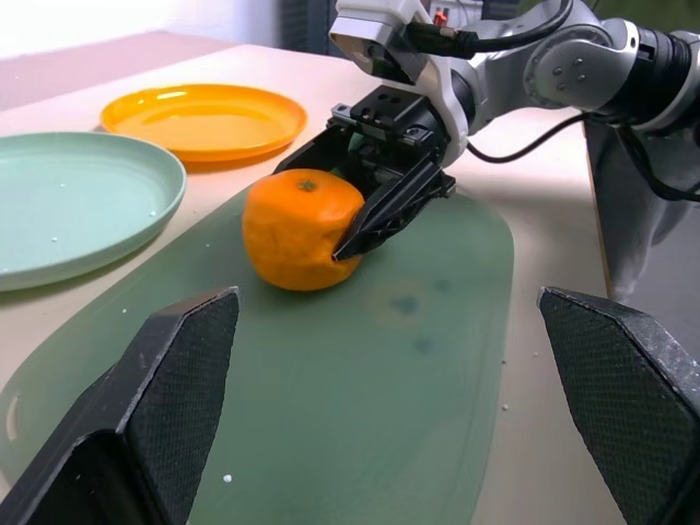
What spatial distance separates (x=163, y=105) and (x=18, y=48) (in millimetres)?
333

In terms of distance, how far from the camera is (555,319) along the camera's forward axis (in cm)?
9.5

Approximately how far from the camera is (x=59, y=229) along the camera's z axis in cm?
27.6

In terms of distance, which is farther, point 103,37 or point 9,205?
point 103,37

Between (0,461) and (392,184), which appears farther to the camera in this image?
(392,184)

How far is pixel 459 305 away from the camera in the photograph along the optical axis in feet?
0.813

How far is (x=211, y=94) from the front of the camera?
494mm

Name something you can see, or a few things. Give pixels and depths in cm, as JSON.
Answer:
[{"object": "fruit", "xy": [296, 230], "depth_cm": 20.8}]

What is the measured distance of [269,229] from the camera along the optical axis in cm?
21.3

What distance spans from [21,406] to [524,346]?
0.770 feet

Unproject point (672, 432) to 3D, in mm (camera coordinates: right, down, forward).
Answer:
(46, 24, 60)

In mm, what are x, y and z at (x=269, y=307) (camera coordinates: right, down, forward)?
(-43, 24, 233)

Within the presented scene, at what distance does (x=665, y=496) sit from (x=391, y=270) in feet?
0.679

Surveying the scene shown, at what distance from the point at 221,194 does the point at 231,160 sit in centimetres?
6.5

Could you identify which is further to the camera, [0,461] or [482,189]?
[482,189]

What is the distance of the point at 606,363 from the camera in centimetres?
7.5

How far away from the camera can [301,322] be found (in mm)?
226

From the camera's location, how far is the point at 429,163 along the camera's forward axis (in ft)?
0.779
